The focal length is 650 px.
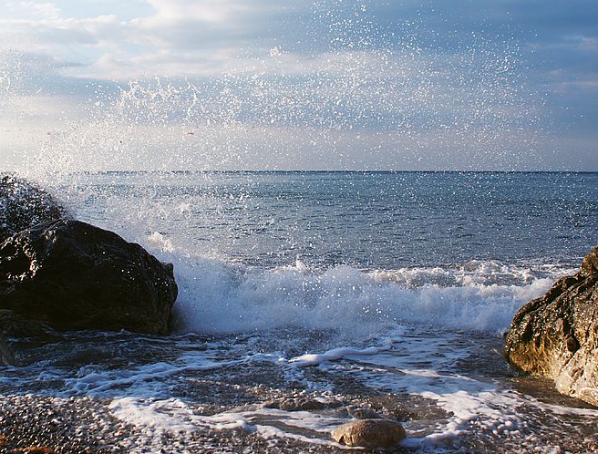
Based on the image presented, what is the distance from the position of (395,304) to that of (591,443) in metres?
6.09

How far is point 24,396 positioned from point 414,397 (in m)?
3.35

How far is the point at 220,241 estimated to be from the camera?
19.1 m

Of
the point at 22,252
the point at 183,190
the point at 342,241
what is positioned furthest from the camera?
the point at 183,190

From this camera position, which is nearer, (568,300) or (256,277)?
(568,300)

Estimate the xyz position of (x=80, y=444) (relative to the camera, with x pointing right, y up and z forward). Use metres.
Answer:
(-1.46, -1.46, 4.27)

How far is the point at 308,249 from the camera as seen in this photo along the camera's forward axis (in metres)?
18.5

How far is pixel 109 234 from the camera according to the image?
29.3 ft

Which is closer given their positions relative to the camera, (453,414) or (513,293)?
(453,414)

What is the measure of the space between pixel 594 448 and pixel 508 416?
0.79m

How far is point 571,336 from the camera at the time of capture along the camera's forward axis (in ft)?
20.7

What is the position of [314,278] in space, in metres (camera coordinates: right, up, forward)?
(0.28, -0.96, 12.00)

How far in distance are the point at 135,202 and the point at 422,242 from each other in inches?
382

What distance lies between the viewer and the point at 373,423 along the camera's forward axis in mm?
4430

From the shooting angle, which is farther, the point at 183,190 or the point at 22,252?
the point at 183,190

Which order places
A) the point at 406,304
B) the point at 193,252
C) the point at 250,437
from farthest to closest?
the point at 193,252
the point at 406,304
the point at 250,437

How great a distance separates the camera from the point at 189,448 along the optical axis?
4262 millimetres

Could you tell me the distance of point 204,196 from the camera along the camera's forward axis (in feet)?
143

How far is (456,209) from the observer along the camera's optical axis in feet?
115

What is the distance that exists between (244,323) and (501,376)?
4125 mm

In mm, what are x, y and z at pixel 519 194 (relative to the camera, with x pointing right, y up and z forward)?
(17768, 2605, 52649)

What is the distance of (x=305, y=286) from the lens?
1134 cm

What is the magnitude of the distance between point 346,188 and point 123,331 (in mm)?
57748
